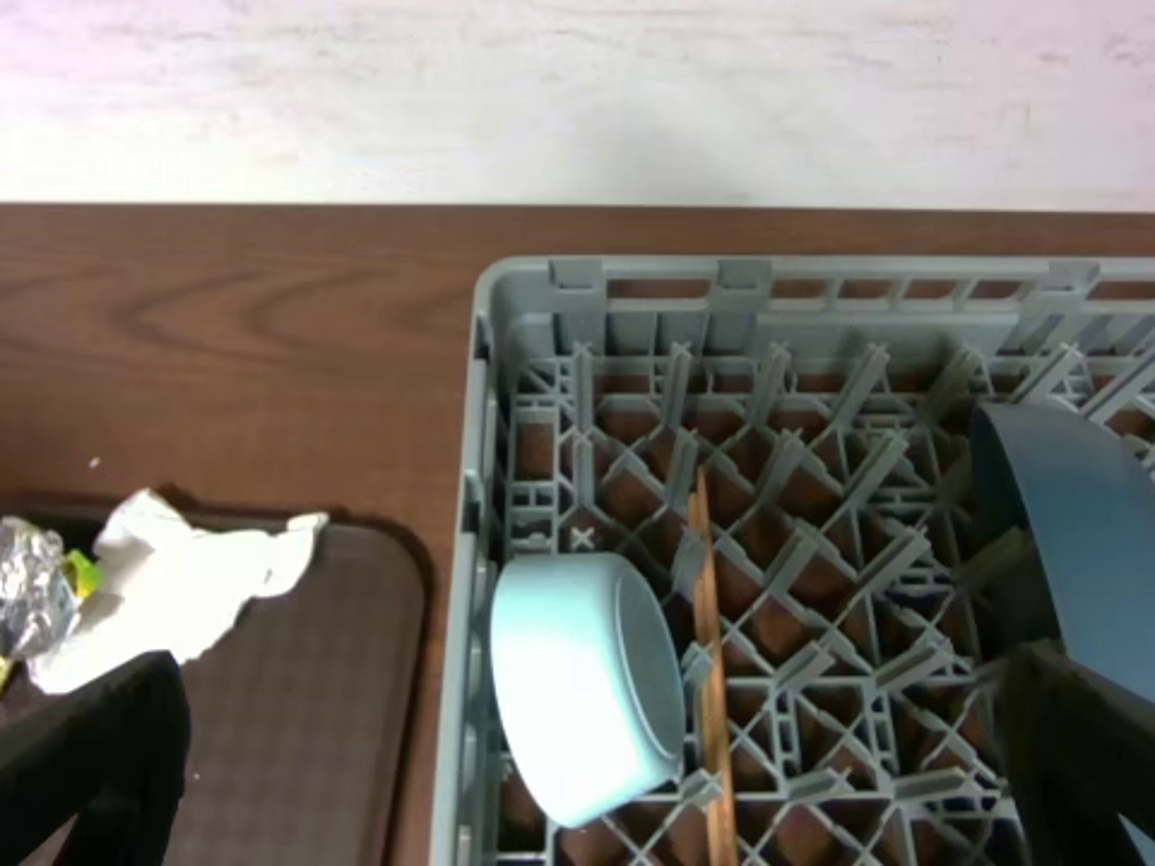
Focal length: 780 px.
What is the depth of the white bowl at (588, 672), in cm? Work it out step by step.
Real size ≈ 10.2 cm
Opposite edges: (568, 557), (607, 811)
Size in pixels = sqrt((607 - 568)^2 + (811 - 557)^2) = 257 px
Depth = focal length * real size / size in pixels = 780 * 10.2 / 257 = 31.0 cm
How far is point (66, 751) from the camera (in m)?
0.07
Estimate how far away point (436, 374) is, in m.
0.52
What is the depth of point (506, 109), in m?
0.52
